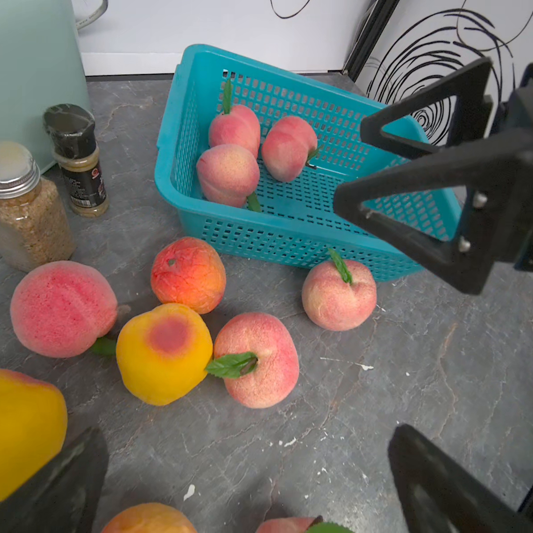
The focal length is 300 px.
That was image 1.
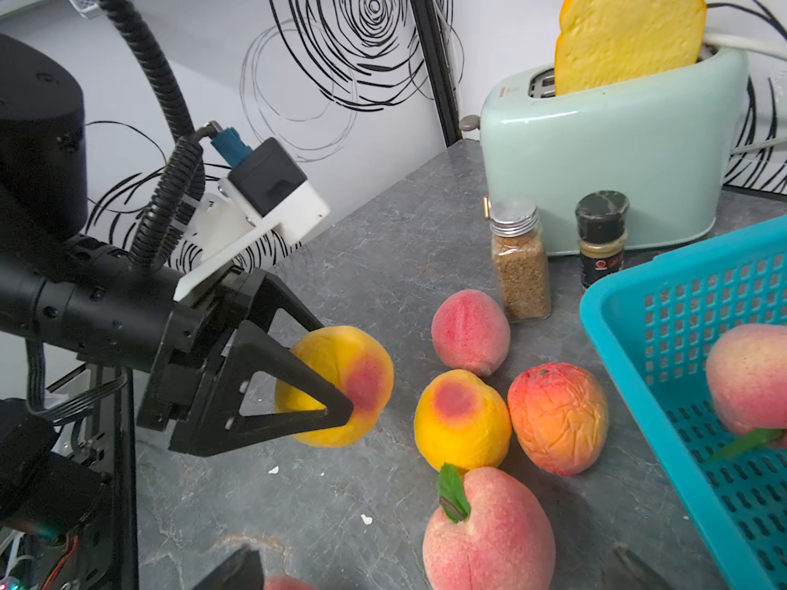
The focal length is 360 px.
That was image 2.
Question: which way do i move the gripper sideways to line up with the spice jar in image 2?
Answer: Right.

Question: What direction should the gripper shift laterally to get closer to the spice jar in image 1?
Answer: Left.

